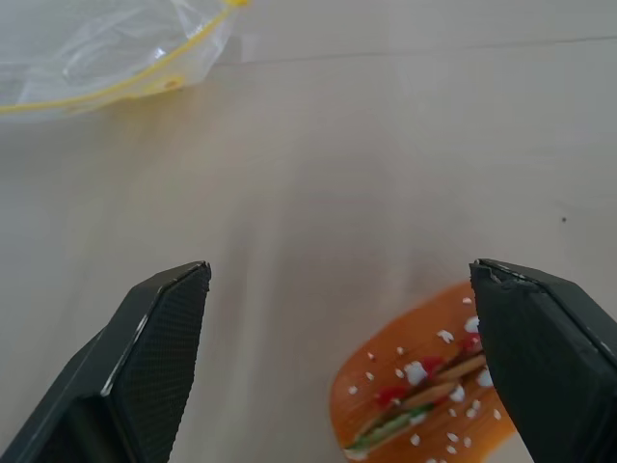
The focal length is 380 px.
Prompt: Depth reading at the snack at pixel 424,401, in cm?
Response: That's 12.4 cm.

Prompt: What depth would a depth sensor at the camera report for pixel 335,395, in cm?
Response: Roughly 13.3 cm from the viewpoint.

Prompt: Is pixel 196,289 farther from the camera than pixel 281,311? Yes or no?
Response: No

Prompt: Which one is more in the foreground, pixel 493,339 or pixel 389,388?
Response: Pixel 493,339 is in front.

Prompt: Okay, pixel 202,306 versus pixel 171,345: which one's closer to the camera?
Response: The closer one is pixel 171,345.

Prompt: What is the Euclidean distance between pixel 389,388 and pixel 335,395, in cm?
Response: 1.9 cm

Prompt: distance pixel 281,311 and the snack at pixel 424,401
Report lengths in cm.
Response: Around 6.5 cm.

